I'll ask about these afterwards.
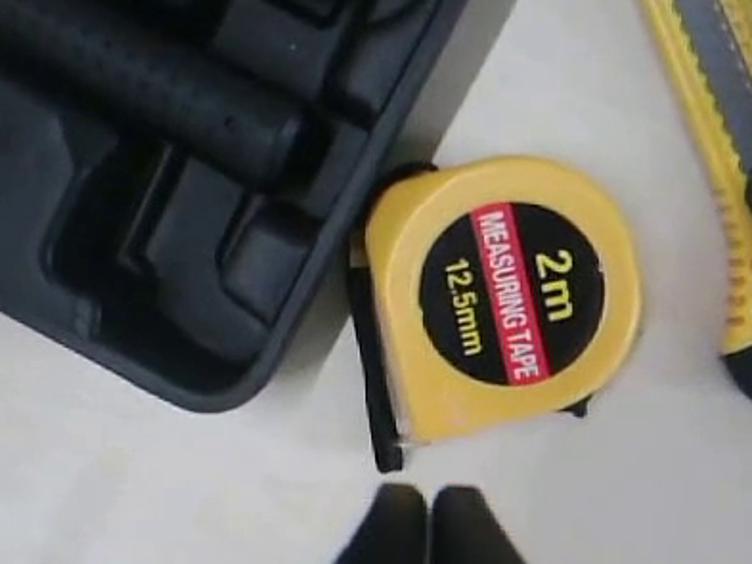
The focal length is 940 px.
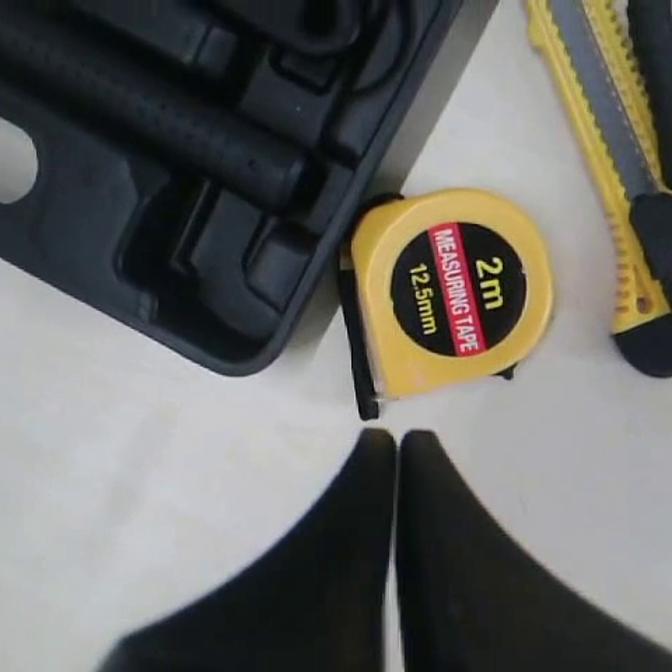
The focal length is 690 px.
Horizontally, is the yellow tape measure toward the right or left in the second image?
Right
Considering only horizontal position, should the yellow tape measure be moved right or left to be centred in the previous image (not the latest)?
Left
